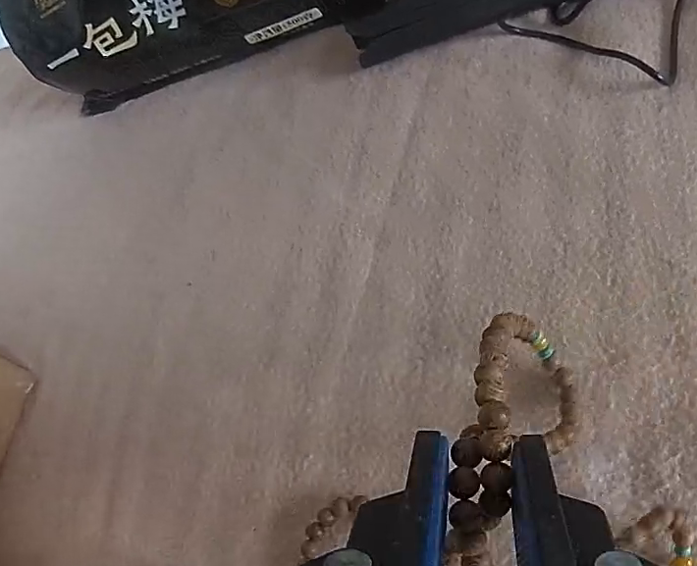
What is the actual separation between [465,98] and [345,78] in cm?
6.9

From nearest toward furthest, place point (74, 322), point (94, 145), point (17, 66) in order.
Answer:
point (74, 322), point (94, 145), point (17, 66)

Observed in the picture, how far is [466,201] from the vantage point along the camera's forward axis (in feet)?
0.767

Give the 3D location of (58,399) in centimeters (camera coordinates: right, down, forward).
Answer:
(-14.9, 5.7, 27.8)

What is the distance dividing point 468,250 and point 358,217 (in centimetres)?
5.2

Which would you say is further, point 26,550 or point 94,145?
point 94,145

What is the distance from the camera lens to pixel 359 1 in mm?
303

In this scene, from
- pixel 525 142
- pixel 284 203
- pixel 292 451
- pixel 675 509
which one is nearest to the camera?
pixel 675 509

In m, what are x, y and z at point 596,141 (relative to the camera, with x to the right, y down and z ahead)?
(0.098, -0.058, 0.223)

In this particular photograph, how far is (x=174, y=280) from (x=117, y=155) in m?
0.122

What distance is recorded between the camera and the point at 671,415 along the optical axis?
0.546 feet

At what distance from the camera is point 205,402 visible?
240 mm

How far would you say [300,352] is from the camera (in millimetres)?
232

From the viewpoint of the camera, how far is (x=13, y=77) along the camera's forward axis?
490 millimetres

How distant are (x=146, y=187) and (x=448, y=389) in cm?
20.9

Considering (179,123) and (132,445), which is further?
(179,123)

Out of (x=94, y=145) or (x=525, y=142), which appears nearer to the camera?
(x=525, y=142)

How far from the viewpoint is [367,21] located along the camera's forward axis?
273 millimetres

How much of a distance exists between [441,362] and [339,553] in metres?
0.129

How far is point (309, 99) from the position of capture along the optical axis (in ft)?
0.982

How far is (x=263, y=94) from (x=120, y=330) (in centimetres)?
14.3

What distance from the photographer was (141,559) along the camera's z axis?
219mm

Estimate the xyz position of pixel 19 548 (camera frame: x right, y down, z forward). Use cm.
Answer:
(-17.1, 12.8, 24.9)
